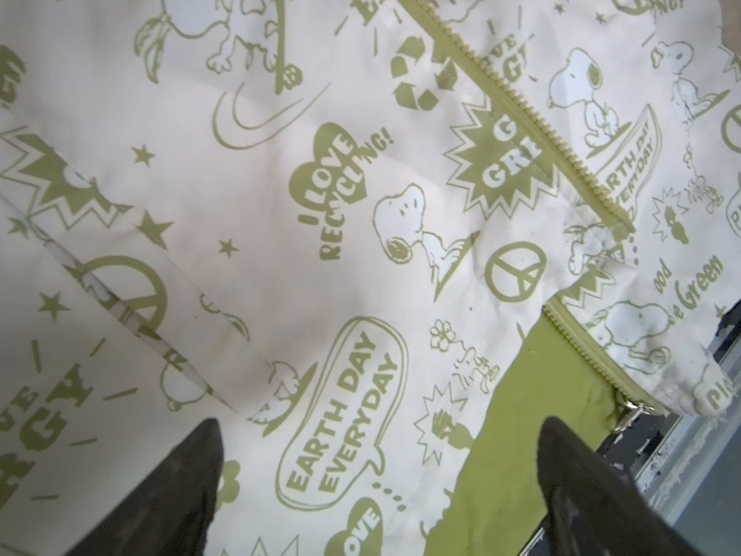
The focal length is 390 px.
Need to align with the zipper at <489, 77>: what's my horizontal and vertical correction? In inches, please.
1.9 inches to the right; 2.5 inches up
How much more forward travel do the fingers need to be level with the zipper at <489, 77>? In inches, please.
4.7 inches
